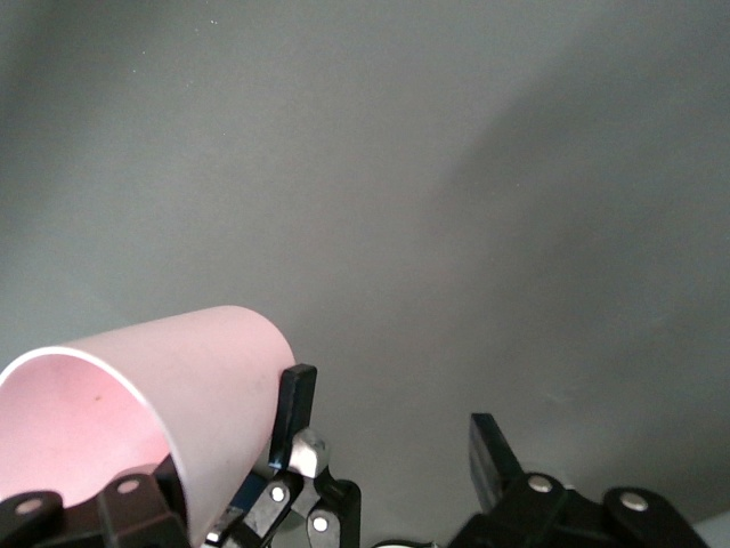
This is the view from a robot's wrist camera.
The camera is separated from the point at (441, 85) by 44 centimetres.
From where the picture was taken, the point at (681, 159) is about 45 centimetres away.
A string stretched from the point at (537, 209) to the point at (152, 186) would measure 44 centimetres.
Seen from the camera, the point at (597, 206) lies at a depth of 48 centimetres.
A string stretched from the point at (597, 206) to the point at (46, 226) would measure 66 centimetres.
In this image, the depth of the point at (537, 209) is roughly 49 centimetres.
The camera is separated from the point at (643, 281) by 51 centimetres.
